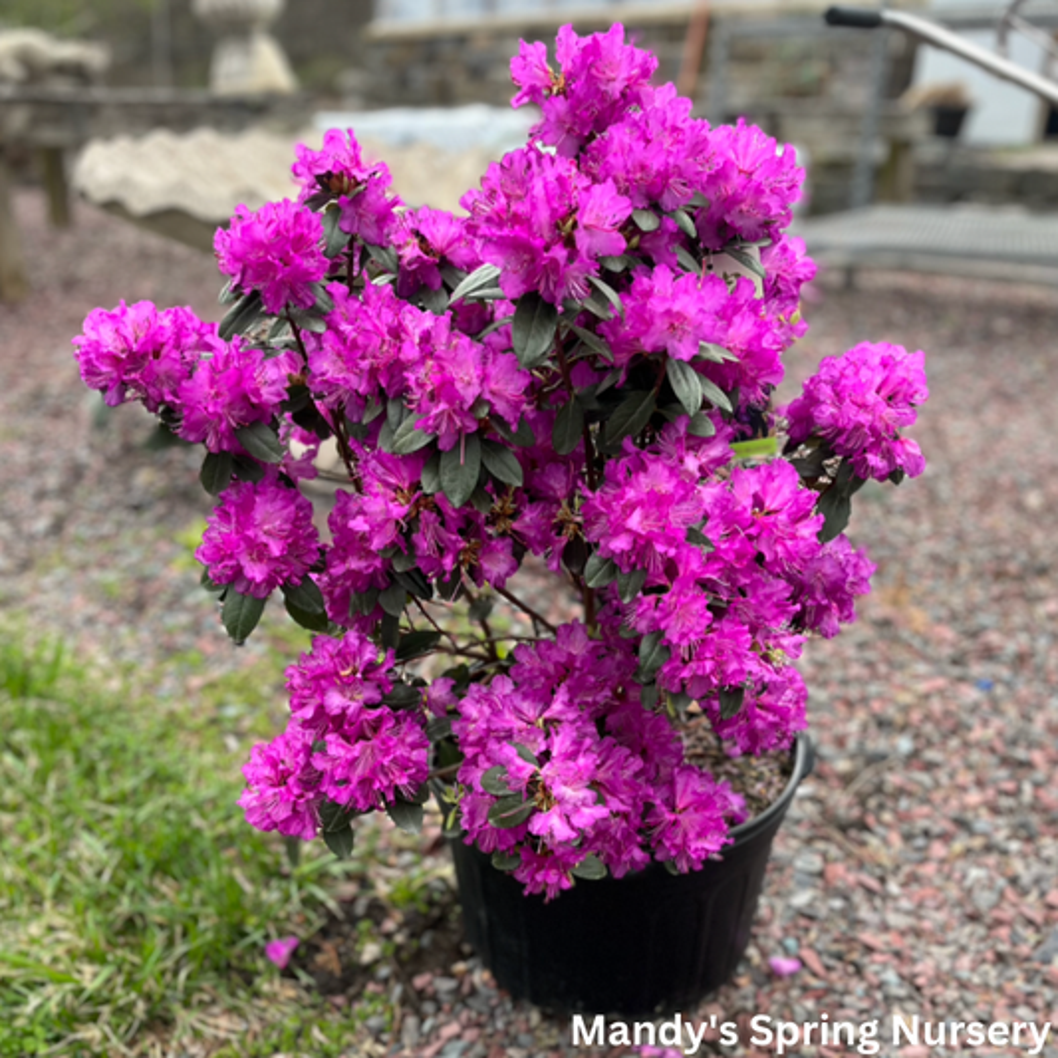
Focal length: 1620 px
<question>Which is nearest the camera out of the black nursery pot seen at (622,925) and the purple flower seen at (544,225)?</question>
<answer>the purple flower</answer>
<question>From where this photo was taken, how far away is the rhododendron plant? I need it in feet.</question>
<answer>4.0 feet</answer>
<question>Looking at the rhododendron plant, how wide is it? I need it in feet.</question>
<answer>2.0 feet</answer>
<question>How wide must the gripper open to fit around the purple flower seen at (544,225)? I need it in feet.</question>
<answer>0.4 feet</answer>
